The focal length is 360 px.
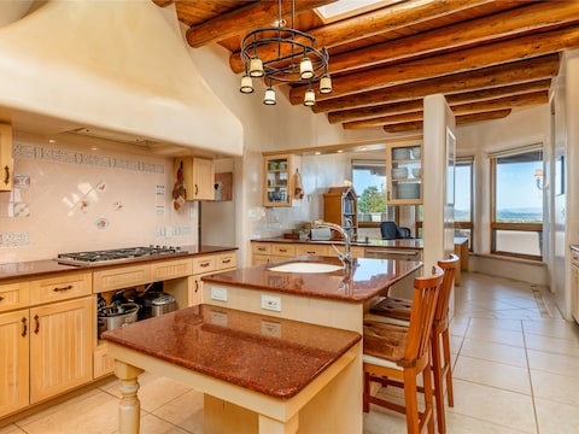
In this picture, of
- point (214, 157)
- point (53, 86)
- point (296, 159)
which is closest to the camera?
point (53, 86)

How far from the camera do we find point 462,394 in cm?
259

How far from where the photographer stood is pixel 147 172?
12.3ft

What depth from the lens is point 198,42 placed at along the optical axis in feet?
12.7

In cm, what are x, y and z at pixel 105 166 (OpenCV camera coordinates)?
(-172, -47, 331)

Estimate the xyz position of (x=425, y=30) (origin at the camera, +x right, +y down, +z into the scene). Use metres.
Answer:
(1.49, -2.06, 4.01)

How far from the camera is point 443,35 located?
3.87 metres

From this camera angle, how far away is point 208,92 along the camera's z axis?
3.48 meters

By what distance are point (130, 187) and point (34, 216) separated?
934 millimetres

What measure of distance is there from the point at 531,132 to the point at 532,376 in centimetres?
535

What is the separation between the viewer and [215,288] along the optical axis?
80.8 inches

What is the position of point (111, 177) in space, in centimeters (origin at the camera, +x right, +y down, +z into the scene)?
(-169, -37, 337)

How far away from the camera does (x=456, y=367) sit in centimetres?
305

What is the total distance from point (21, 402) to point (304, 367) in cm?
210

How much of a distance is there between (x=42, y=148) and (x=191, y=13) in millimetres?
1990

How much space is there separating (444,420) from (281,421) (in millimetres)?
1487

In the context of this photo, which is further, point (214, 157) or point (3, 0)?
point (214, 157)

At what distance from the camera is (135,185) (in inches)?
142

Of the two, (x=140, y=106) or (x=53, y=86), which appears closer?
(x=53, y=86)

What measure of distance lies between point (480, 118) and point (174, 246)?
21.1 feet

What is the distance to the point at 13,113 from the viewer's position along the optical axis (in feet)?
7.19

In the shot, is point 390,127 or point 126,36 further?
point 390,127

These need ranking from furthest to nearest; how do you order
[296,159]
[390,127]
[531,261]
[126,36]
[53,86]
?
[390,127], [531,261], [296,159], [126,36], [53,86]
